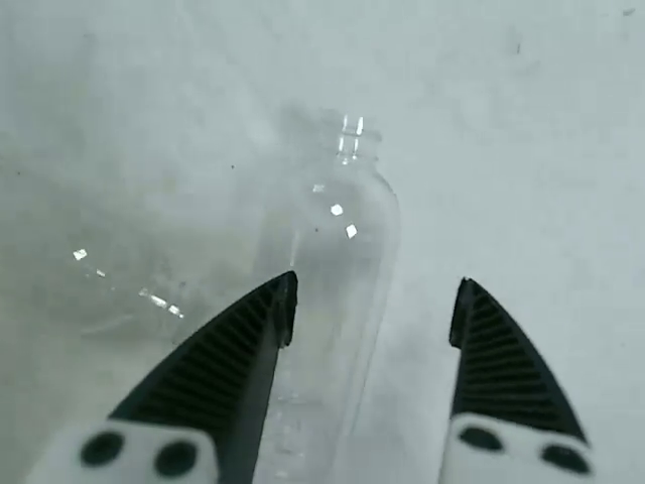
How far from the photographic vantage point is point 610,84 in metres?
0.15

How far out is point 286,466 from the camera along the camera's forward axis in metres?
0.19

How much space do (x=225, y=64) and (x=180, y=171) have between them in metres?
0.04

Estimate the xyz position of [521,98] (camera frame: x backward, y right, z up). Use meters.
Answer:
(-0.154, 0.064, 0.049)

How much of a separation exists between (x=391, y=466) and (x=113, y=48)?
0.19 meters

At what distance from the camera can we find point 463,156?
0.16m

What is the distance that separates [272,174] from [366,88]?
0.04 metres

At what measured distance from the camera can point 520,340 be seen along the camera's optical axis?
0.10 meters

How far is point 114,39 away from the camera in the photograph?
0.16 meters

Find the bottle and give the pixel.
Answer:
[111,287]

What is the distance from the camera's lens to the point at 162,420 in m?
0.08

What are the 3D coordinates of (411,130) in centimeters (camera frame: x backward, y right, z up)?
(-15.8, 2.7, 3.9)

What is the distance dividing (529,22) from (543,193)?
2.22 inches

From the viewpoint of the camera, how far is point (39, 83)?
16.2 cm

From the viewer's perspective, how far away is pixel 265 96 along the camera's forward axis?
0.16m
